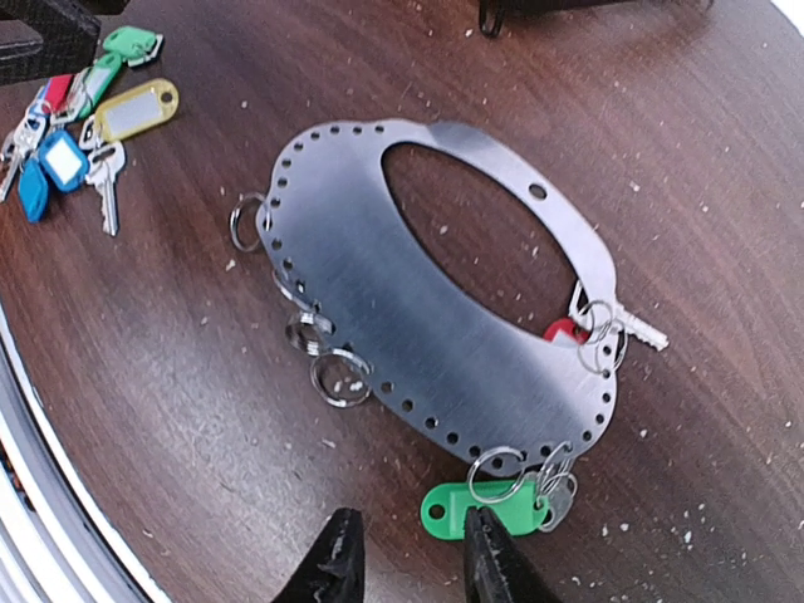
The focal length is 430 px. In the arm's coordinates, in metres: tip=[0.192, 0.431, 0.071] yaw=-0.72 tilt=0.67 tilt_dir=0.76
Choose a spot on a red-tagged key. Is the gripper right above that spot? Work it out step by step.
Red-tagged key: pixel (562, 329)
Spot straight below the gripper: (403, 486)
Offset right in the picture ≈ 0.065 m
Offset up in the picture ≈ 0.058 m
Picture right, in the arm's axes = (cos(yaw), sin(yaw)) = (cos(-0.72), sin(-0.72)) = (0.752, -0.659)
Picture up, in the arm's axes = (-sin(yaw), cos(yaw)) = (0.659, 0.752)
Move = offset right × picture right + offset up × picture up = 0.065 × (0.752, -0.659) + 0.058 × (0.659, 0.752) = (0.087, 0.001) m
Goal = tip + move = (0.192, 0.431) + (0.087, 0.001) = (0.279, 0.432) m
Distance to move = √(0.087² + 0.001²) = 0.087 m
Lined up (within 0.02 m)? 0.087 ≥ 0.02, so no
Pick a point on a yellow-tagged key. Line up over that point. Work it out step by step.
Yellow-tagged key: pixel (143, 107)
Spot straight below the gripper: (403, 486)
Offset right in the picture ≈ -0.129 m
Offset up in the picture ≈ 0.168 m
Picture right, in the arm's axes = (cos(yaw), sin(yaw)) = (cos(-0.72), sin(-0.72)) = (0.752, -0.659)
Picture up, in the arm's axes = (-sin(yaw), cos(yaw)) = (0.659, 0.752)
Move = offset right × picture right + offset up × picture up = -0.129 × (0.752, -0.659) + 0.168 × (0.659, 0.752) = (0.014, 0.211) m
Goal = tip + move = (0.192, 0.431) + (0.014, 0.211) = (0.206, 0.642) m
Distance to move = √(0.014² + 0.211²) = 0.211 m
Lined up before moving (within 0.02 m)? 0.211 ≥ 0.02, so no
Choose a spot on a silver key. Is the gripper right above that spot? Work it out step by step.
Silver key: pixel (107, 160)
Spot straight below the gripper: (403, 486)
Offset right in the picture ≈ -0.147 m
Offset up in the picture ≈ 0.143 m
Picture right, in the arm's axes = (cos(yaw), sin(yaw)) = (cos(-0.72), sin(-0.72)) = (0.752, -0.659)
Picture up, in the arm's axes = (-sin(yaw), cos(yaw)) = (0.659, 0.752)
Move = offset right × picture right + offset up × picture up = -0.147 × (0.752, -0.659) + 0.143 × (0.659, 0.752) = (-0.016, 0.204) m
Goal = tip + move = (0.192, 0.431) + (-0.016, 0.204) = (0.176, 0.635) m
Distance to move = √((-0.016)² + 0.204²) = 0.205 m
Lined up (within 0.02 m)? 0.205 ≥ 0.02, so no
